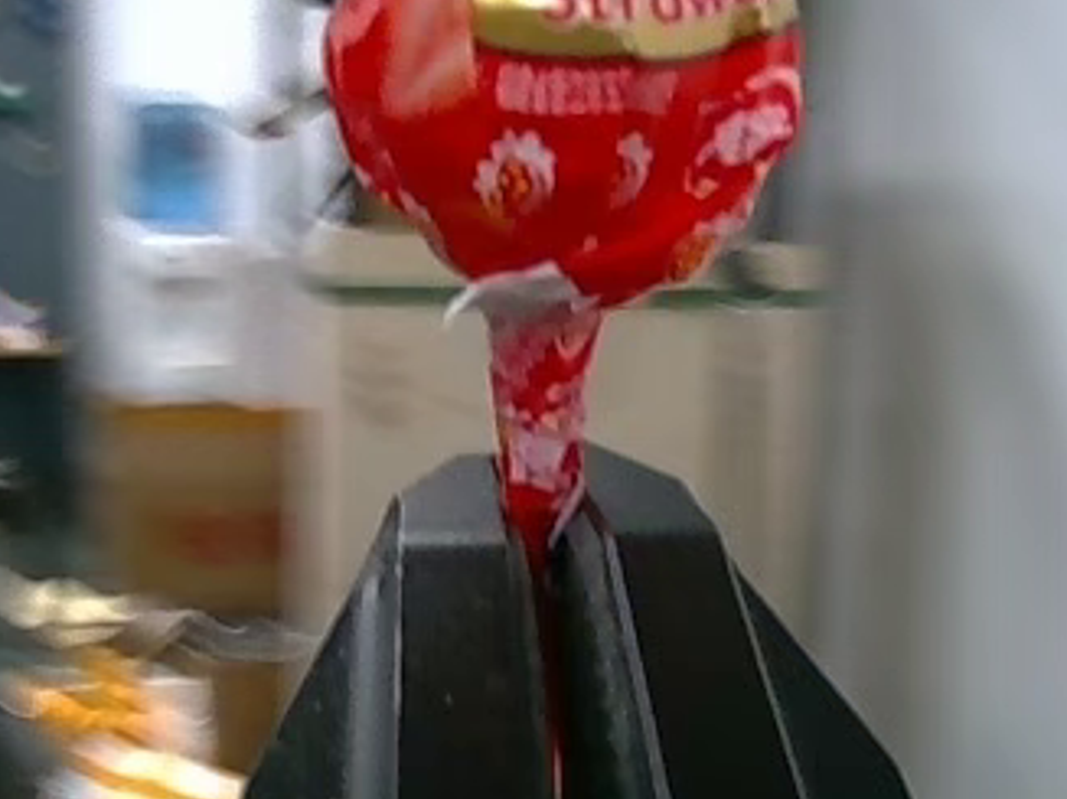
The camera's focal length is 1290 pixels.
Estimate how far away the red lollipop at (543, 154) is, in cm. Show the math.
Physical span ≈ 2.9 cm
Opposite edges: (405, 216), (796, 43)
Span in pixels = √((796 − 405)² + (216 − 43)²) = 428 px
Depth = focal length × physical span ÷ span in pixels = 1290 × 2.9 ÷ 428 = 8.7 cm
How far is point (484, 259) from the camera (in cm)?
8.4
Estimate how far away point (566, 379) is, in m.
0.086
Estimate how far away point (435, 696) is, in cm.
6.5
